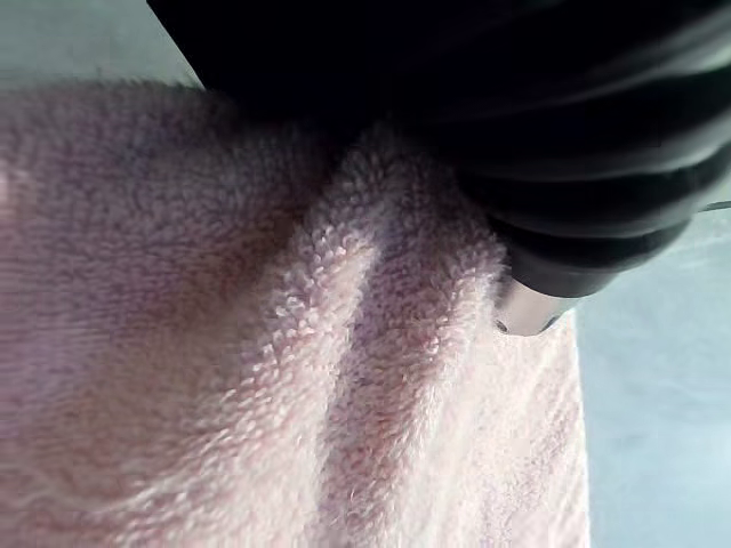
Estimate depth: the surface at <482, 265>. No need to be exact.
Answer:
7 cm.
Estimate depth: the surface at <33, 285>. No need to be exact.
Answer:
7 cm.
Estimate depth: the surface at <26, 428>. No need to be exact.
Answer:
7 cm.
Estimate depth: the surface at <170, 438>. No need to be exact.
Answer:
7 cm.
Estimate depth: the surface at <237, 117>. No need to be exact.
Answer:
9 cm.
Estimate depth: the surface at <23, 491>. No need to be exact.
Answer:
6 cm.
